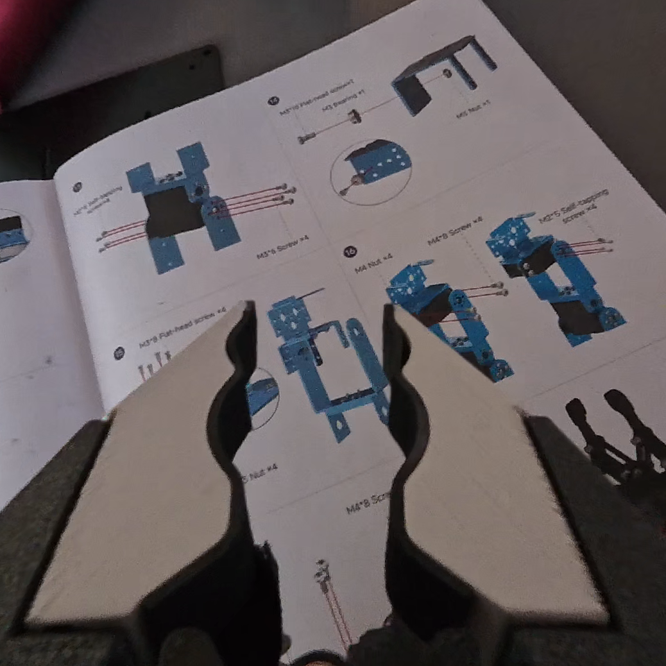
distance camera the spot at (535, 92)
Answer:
21.1 centimeters.
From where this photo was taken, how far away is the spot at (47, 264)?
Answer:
About 22.0 centimeters from the camera.
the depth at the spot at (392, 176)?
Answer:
20.9 centimeters or so.
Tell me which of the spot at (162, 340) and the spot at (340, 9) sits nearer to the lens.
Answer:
The spot at (162, 340) is closest.
